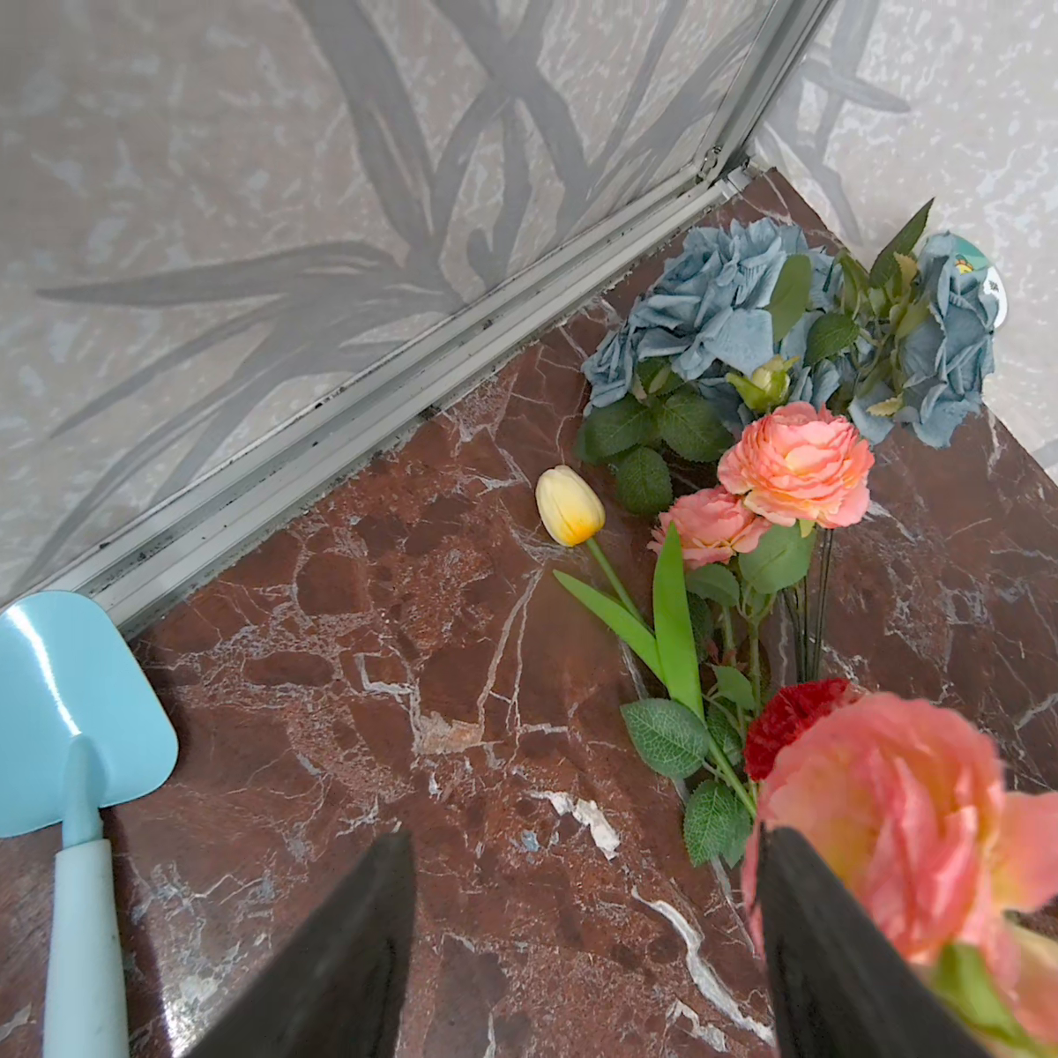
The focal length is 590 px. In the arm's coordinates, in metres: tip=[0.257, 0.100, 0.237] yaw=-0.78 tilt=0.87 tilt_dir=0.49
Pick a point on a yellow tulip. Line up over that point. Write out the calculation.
Yellow tulip: at (569, 503)
Going straight down, the gripper lands at: (437, 792)
Offset right in the image: about 0.058 m
Offset up in the image: about 0.142 m
Image right, in the arm's axes = (cos(yaw), sin(yaw)) = (cos(-0.78), sin(-0.78)) = (0.711, -0.703)
Image up, in the arm's axes = (-sin(yaw), cos(yaw)) = (0.703, 0.711)
Move = offset right * image right + offset up * image up = 0.058 * (0.711, -0.703) + 0.142 * (0.703, 0.711) = (0.141, 0.060) m
Goal = tip + move = (0.257, 0.100) + (0.141, 0.060) = (0.398, 0.160) m
Length of the move = sqrt(0.141^2 + 0.060^2) = 0.153 m
Lined up before the move (within 0.02 m)? 0.153 >= 0.02, so no
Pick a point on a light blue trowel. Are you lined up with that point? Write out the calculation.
Light blue trowel: at (64, 706)
Going straight down, the gripper lands at: (437, 792)
Offset right in the image: about -0.158 m
Offset up in the image: about 0.034 m
Image right, in the arm's axes = (cos(yaw), sin(yaw)) = (cos(-0.78), sin(-0.78)) = (0.711, -0.703)
Image up, in the arm's axes = (-sin(yaw), cos(yaw)) = (0.703, 0.711)
Move = offset right * image right + offset up * image up = -0.158 * (0.711, -0.703) + 0.034 * (0.703, 0.711) = (-0.088, 0.135) m
Goal = tip + move = (0.257, 0.100) + (-0.088, 0.135) = (0.169, 0.235) m
Length of the move = sqrt((-0.088)^2 + 0.135^2) = 0.161 m
Lined up (within 0.02 m)? 0.161 >= 0.02, so no
